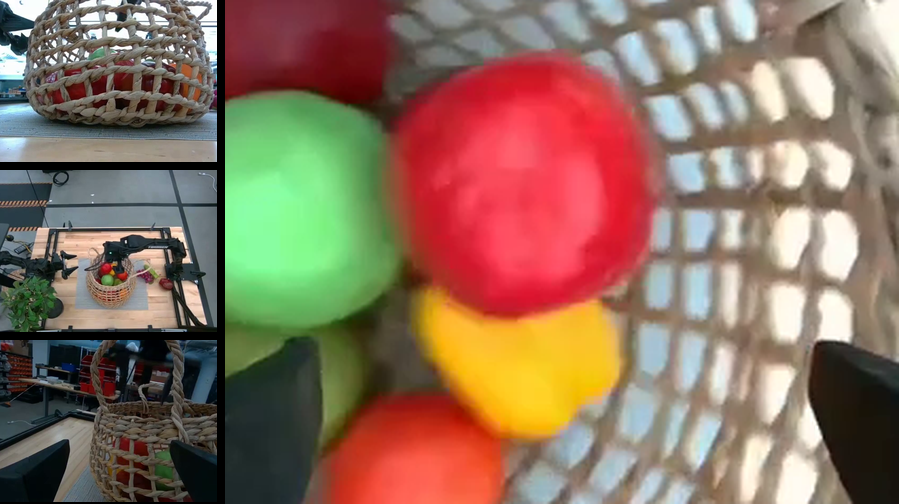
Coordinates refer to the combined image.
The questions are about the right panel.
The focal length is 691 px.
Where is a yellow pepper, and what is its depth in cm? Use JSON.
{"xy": [518, 360], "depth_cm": 24.0}
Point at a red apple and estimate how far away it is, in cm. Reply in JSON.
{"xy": [522, 181], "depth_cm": 18.5}
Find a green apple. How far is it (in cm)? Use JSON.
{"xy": [274, 210], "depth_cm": 19.8}
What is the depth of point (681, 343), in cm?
27.5
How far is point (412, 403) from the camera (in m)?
0.243
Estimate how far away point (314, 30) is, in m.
0.248
